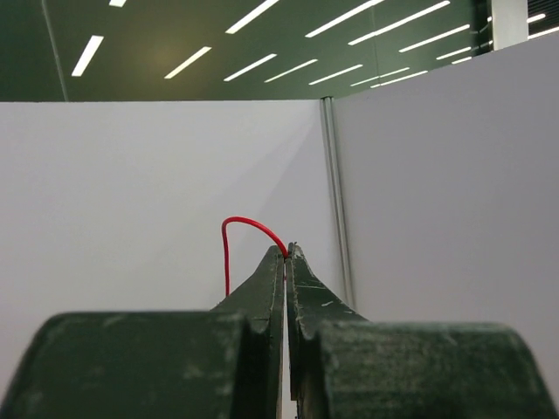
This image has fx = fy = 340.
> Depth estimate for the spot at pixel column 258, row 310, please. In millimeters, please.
It's 80 mm away.
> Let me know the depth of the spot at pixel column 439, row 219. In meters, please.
That's 0.806 m.
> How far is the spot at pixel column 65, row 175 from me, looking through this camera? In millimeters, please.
609 mm from the camera.
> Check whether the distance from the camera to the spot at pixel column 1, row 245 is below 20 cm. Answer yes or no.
No
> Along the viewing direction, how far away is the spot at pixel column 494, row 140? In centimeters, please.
It's roughly 68.2 cm from the lens.
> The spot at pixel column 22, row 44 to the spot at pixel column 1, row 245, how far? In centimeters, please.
The distance is about 105.8 cm.
